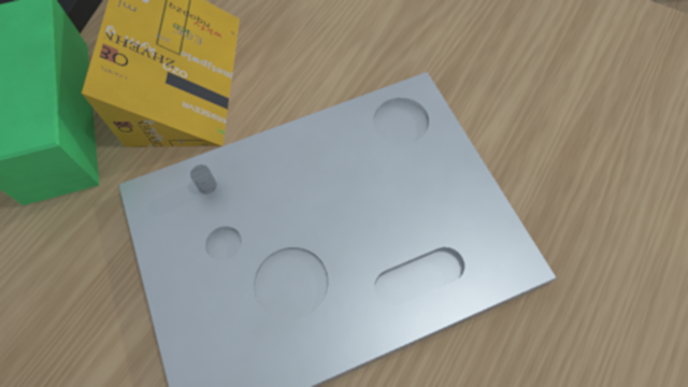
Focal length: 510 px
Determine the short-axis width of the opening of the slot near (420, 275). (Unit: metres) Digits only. 0.020
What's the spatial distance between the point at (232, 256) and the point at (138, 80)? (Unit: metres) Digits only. 0.117
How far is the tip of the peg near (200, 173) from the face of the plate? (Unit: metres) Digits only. 0.015
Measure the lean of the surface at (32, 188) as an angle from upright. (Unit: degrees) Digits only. 0
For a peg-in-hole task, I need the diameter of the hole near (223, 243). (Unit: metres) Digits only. 0.020
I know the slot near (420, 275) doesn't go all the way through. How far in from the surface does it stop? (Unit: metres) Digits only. 0.006
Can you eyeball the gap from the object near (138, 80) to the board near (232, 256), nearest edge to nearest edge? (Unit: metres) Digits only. 0.007
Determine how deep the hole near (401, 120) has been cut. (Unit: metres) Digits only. 0.004
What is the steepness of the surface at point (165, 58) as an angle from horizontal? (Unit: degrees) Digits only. 42
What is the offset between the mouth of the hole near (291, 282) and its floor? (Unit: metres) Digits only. 0.004
